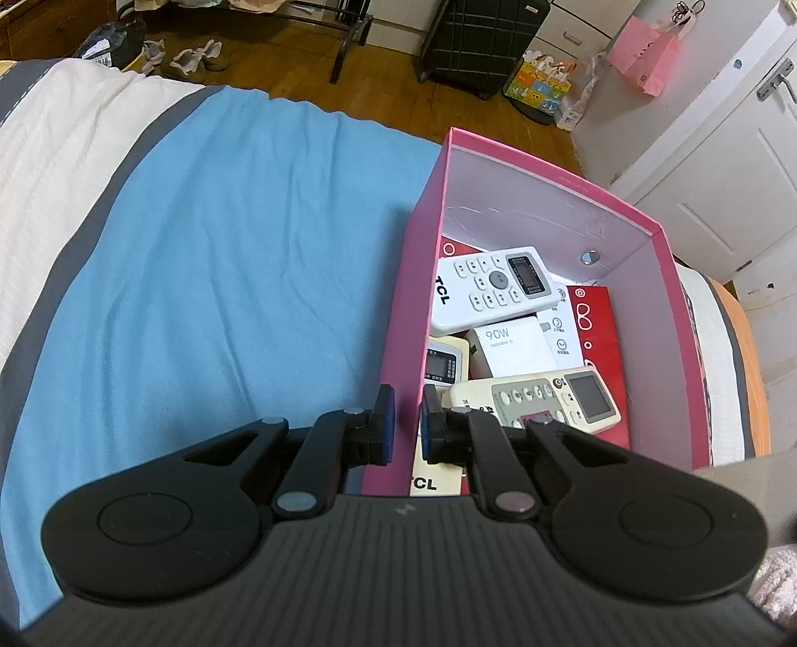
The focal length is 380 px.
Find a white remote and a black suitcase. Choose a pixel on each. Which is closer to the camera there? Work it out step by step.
White remote: at (507, 284), depth ~ 28.6 cm
Black suitcase: at (474, 44), depth ~ 110.8 cm
Depths: 28.6 < 110.8
Closer: white remote
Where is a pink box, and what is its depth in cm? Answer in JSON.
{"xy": [488, 194], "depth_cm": 27.8}
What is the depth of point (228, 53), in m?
1.00
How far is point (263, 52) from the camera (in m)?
1.06
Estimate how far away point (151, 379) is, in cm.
20.3
